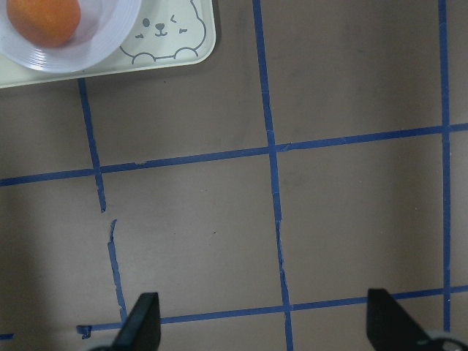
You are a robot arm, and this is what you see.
Exercise: find the lateral displacement from the fingertips to the orange. Tell me briefly. Answer: About 23.2 centimetres left.
Homework: given the wrist camera view, must the robot's hand move up or down to point directly at the orange? Answer in a sentence. Answer: Camera frame says up.
Along the approach direction, how far must the gripper still advance to reach the orange? Tell me briefly. Answer: 25.0 centimetres.
